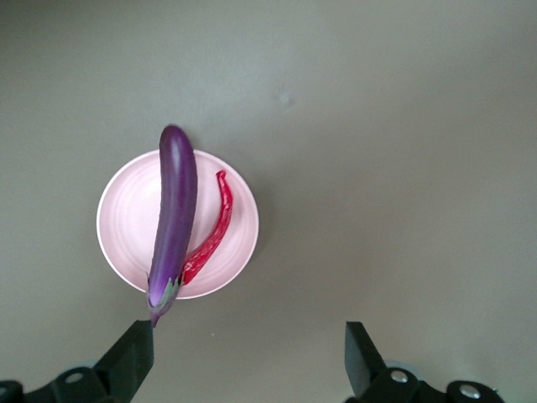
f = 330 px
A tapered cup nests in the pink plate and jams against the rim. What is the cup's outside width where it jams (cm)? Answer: 19.3
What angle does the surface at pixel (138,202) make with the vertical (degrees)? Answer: 85
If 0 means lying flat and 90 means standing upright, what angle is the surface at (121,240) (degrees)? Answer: 26
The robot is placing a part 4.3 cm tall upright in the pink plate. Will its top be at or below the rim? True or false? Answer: false
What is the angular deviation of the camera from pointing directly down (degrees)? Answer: 15
